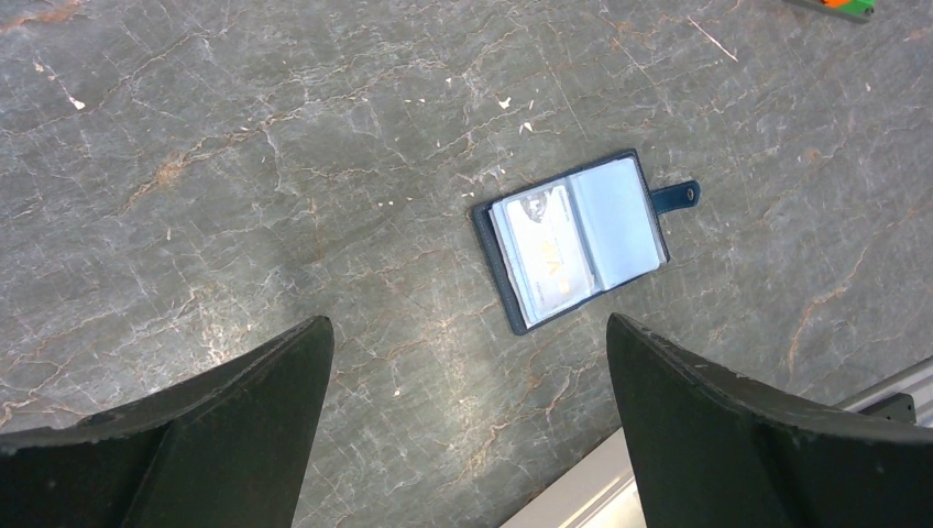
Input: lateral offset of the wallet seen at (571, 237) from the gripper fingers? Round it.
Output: right 3 inches
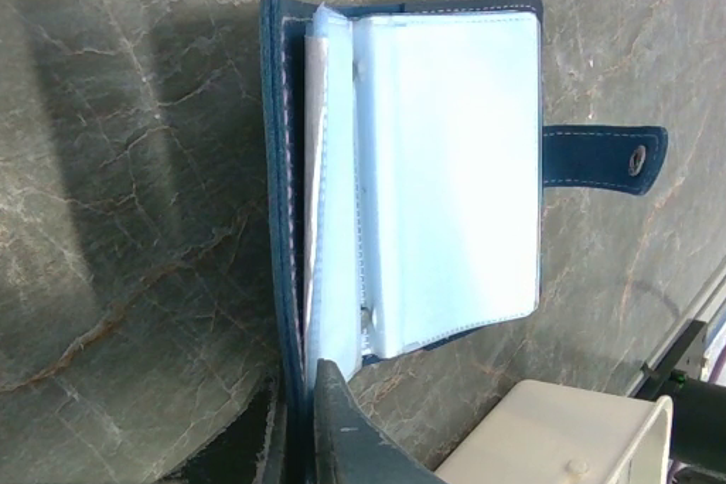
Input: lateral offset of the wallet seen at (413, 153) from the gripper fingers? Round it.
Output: right 1 inch
